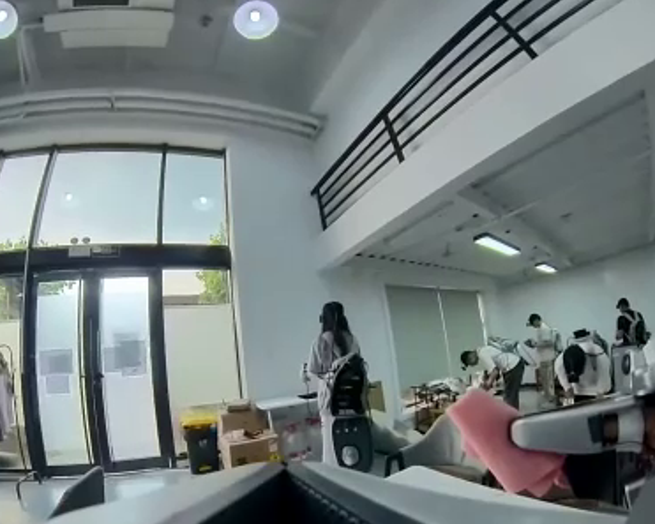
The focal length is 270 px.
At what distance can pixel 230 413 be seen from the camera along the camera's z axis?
213.8 centimetres

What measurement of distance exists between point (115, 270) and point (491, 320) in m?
6.89

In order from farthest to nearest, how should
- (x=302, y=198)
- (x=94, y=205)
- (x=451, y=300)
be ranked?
(x=451, y=300), (x=302, y=198), (x=94, y=205)

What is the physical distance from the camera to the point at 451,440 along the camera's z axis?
3.509 feet

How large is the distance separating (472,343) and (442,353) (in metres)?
1.07

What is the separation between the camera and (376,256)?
417.6 cm

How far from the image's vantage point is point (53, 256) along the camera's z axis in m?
2.17

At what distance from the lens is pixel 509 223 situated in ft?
11.07

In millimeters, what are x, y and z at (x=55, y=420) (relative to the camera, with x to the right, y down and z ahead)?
(-2831, 1495, 1574)

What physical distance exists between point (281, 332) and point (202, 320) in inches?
38.11

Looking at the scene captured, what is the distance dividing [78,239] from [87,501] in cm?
314.5

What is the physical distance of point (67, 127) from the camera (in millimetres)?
2569

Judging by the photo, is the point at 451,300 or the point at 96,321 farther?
the point at 451,300

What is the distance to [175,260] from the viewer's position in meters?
2.93

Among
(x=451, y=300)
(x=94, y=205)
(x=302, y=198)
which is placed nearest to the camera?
(x=94, y=205)

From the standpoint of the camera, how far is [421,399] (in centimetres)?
372.2

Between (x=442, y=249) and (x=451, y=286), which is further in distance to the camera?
(x=451, y=286)

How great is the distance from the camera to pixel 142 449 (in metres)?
1.94

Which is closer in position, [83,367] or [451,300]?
[83,367]

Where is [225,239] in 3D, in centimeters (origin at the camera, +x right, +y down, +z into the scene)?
(-132.0, -34.0, 339.9)

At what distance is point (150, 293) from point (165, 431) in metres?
1.60

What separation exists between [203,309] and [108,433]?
71.01 inches

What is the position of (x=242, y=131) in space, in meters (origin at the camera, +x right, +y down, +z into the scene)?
(-1.197, -2.024, 3.907)
